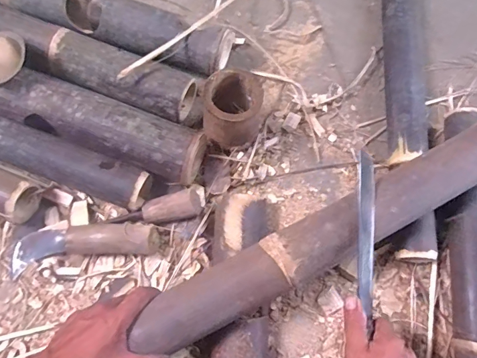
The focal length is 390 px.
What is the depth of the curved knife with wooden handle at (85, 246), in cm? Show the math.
Edges: (11, 257), (159, 234)
Actual size ≈ 22.0 cm
Size in pixels = √((159 − 11)² + (257 − 234)²) = 150 px
Distance = focal length × actual size ÷ size in pixels = 390 × 22.0 ÷ 150 = 57.2 cm
